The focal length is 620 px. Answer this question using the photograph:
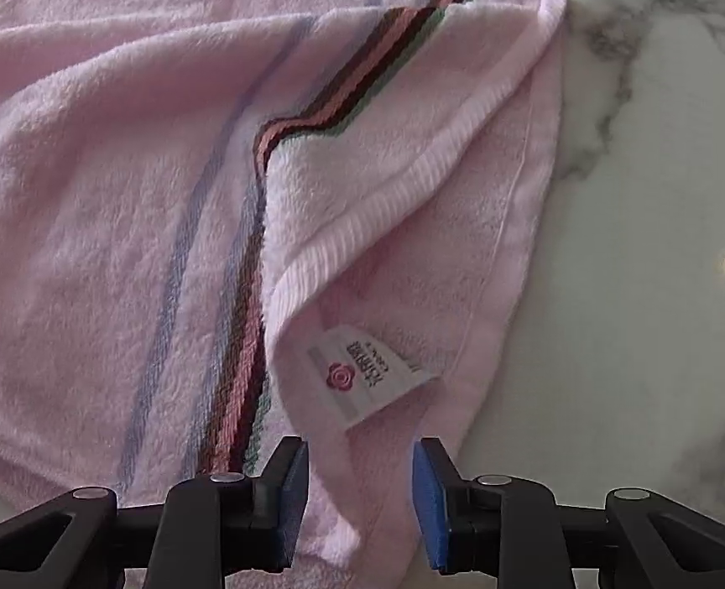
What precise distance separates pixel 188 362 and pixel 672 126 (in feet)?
0.80

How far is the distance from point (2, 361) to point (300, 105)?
0.16m

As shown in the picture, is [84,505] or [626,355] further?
[626,355]

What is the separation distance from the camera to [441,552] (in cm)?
9.7

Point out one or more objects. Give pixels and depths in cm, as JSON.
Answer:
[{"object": "white label", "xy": [359, 378], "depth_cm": 20.0}]

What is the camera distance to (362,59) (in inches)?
10.05

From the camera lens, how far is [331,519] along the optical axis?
19.0cm

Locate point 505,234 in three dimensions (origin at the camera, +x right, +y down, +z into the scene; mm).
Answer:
(57, -24, 244)

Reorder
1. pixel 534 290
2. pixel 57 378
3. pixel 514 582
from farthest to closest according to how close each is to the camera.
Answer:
1. pixel 534 290
2. pixel 57 378
3. pixel 514 582

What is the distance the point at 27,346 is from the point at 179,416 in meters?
0.07

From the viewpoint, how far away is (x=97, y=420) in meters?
0.21

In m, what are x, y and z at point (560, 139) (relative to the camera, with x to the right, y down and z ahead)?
(0.088, -0.069, 0.266)

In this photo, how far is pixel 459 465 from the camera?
20.9 centimetres

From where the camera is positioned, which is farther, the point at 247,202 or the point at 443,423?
the point at 247,202

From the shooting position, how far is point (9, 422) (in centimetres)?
20.5

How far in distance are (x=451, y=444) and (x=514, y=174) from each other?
11.6 centimetres

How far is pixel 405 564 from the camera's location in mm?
193

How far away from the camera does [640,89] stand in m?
0.28
